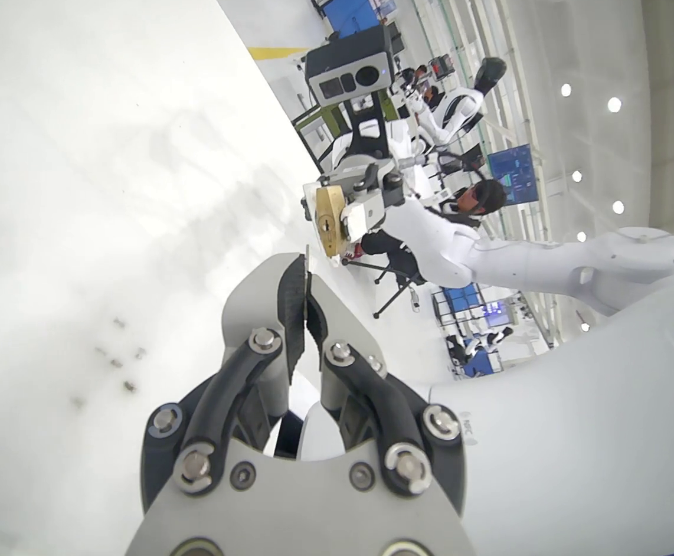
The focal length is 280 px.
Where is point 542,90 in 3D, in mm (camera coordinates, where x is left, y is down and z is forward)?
(-3332, -3031, 4575)

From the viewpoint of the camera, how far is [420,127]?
210.9 centimetres

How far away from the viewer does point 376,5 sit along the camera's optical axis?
4156 millimetres

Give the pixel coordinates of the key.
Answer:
(308,262)

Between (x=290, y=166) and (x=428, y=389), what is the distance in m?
0.45

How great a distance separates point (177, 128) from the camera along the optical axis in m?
0.30

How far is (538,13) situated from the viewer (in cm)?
395.3

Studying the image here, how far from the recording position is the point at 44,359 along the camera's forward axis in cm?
14.2

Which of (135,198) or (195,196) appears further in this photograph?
(195,196)

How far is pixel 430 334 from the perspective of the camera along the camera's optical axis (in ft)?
15.60

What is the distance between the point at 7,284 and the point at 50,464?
105 mm

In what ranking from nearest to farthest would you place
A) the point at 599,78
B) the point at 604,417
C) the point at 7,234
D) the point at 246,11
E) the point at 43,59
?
the point at 7,234 < the point at 43,59 < the point at 604,417 < the point at 246,11 < the point at 599,78

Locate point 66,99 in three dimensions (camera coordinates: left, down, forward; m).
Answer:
(0.217, -0.145, 0.193)

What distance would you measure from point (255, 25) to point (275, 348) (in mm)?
3078

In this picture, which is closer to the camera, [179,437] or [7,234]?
[179,437]

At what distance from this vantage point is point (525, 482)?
0.28 meters

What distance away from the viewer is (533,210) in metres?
5.51

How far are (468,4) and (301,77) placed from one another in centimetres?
336.8
